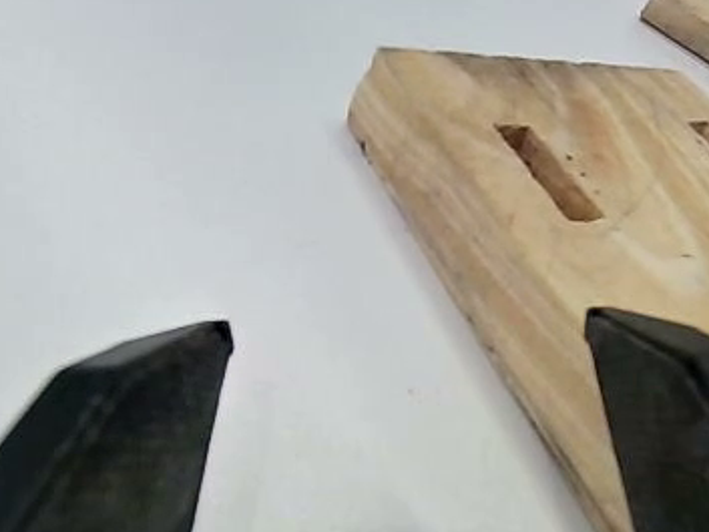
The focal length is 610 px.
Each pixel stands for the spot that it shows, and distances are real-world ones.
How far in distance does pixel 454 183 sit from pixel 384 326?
0.146ft

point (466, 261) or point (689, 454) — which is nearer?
point (689, 454)

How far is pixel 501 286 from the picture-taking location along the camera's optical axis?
155 millimetres

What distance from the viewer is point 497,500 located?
5.29 inches

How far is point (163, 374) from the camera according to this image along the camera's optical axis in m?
0.076

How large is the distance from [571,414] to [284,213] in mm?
97

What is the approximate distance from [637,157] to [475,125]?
2.41 inches

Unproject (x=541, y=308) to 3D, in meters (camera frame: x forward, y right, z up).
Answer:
(0.145, 0.046, -0.010)

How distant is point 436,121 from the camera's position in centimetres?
17.9

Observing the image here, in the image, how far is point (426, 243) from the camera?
18.1 cm

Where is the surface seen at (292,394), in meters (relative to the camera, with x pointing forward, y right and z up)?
(0.138, -0.014, -0.030)

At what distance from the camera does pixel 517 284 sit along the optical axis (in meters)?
0.151

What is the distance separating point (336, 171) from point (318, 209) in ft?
0.069

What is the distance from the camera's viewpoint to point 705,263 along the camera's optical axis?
0.167m

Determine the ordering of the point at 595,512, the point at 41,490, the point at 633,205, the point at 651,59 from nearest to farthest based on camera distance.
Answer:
the point at 41,490
the point at 595,512
the point at 633,205
the point at 651,59

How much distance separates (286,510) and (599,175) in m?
0.136

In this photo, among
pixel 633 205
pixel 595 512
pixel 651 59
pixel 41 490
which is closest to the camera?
pixel 41 490

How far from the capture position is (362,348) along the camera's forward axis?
15.4cm

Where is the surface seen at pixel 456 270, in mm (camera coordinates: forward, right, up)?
(169, 29, -1)

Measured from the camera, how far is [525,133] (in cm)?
19.3

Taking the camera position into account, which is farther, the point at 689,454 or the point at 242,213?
the point at 242,213

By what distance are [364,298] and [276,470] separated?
58 millimetres

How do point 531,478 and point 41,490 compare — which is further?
point 531,478
